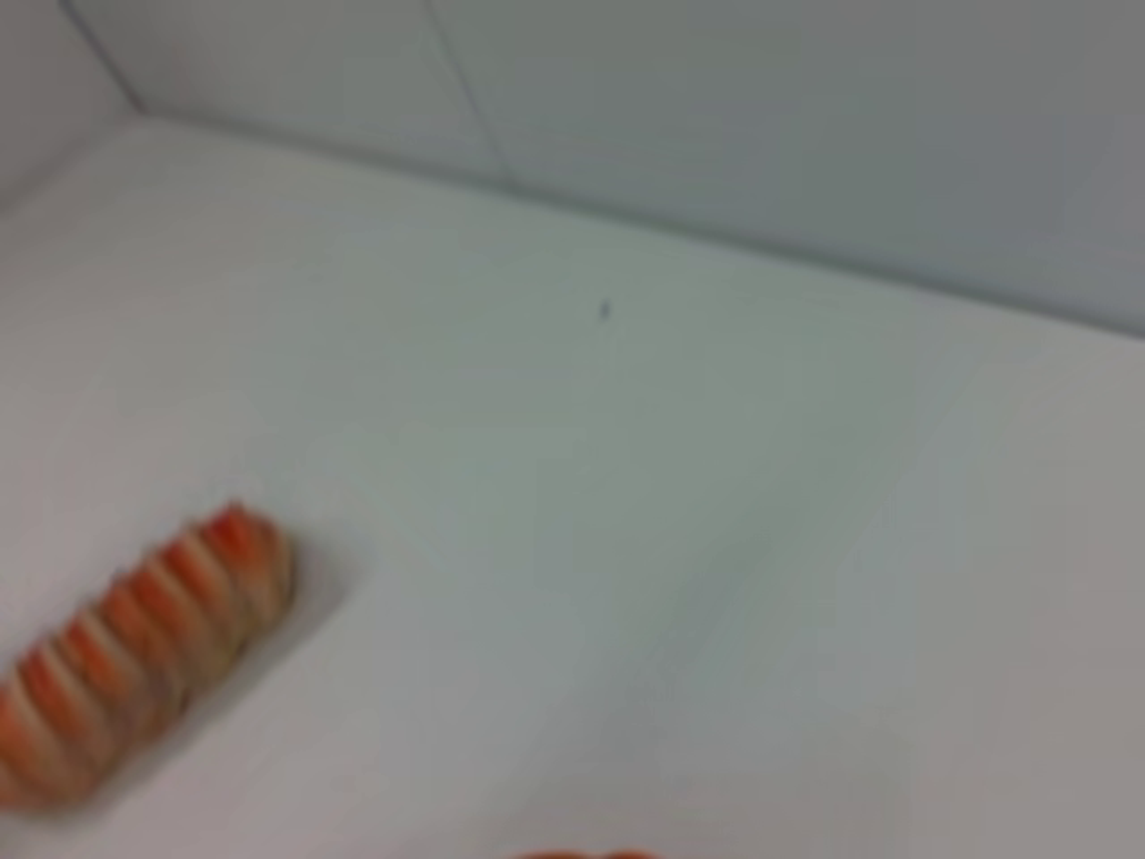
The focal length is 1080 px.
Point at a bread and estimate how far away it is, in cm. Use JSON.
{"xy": [104, 684], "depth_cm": 38.4}
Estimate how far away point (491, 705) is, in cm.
36.5
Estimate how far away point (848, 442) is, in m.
0.39
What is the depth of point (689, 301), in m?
0.47
